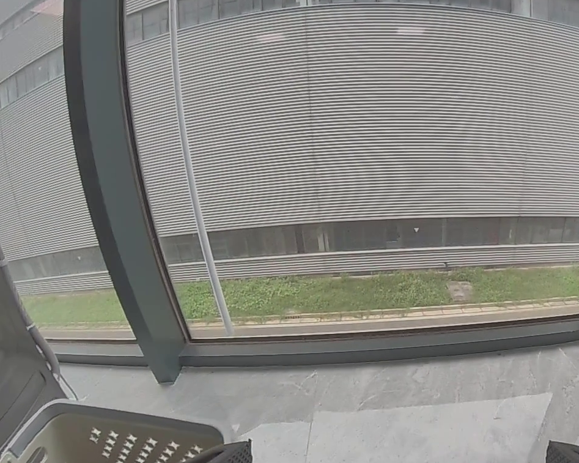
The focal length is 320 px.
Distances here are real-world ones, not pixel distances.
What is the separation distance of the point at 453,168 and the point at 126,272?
3.006 ft

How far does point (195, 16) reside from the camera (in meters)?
0.785

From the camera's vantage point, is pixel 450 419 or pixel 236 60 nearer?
pixel 450 419

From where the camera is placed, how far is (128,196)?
0.898 metres

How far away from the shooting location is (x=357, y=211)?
85.7 cm

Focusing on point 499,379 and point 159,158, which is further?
point 159,158

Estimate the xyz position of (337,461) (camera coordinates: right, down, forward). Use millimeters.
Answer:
(78, 509, 597)

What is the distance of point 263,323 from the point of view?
1031mm

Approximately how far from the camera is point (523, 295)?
0.821 meters

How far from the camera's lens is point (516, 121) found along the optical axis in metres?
0.687

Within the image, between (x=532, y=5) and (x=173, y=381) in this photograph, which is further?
(x=173, y=381)

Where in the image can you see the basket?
(110, 433)

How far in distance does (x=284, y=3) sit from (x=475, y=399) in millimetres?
1123

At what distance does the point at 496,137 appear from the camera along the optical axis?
714mm

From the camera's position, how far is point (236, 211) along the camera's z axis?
92.6 centimetres

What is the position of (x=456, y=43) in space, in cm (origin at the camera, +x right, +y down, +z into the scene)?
(37.4, -48.6, 67.1)

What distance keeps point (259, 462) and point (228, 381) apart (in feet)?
1.079

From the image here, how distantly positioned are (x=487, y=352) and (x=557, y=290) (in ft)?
1.091
